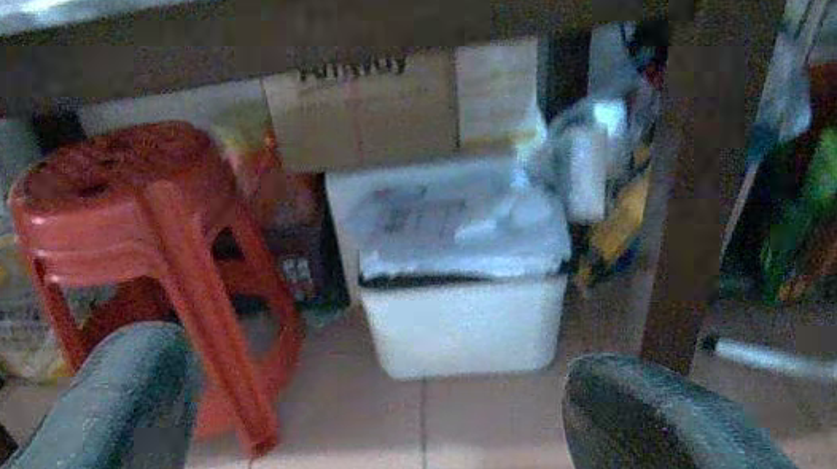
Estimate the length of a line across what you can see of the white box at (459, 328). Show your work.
Real span: about 28.6 cm
Endpoints: (373, 334), (559, 322)
Span in pixels = sqrt((559 - 373)^2 + (334 - 322)^2) = 186 px
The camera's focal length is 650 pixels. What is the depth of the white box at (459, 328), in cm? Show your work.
Depth = focal length * real span / span in pixels = 650 * 28.6 / 186 = 99.9 cm
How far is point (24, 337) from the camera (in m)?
1.188
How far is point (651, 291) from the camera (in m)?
0.698
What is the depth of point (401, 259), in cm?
94.0
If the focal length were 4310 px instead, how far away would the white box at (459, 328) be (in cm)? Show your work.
Depth = focal length * real span / span in pixels = 4310 * 28.6 / 186 = 662.7 cm
